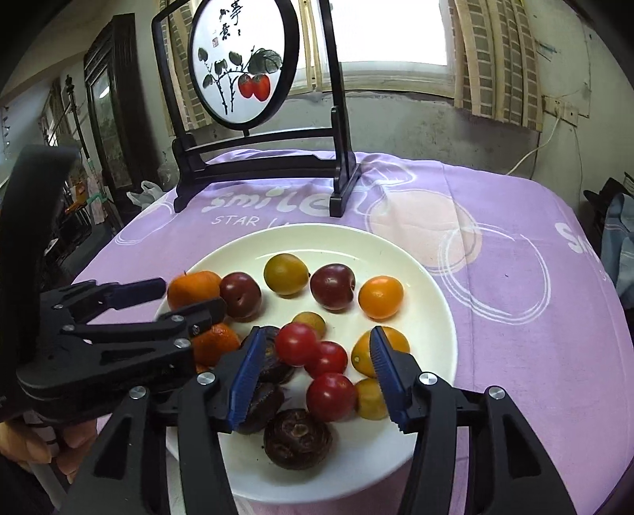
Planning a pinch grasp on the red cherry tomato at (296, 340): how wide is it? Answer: 2.6 centimetres.
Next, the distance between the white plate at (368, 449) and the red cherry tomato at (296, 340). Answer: 8.7 centimetres.
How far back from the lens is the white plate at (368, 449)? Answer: 12.2 centimetres.
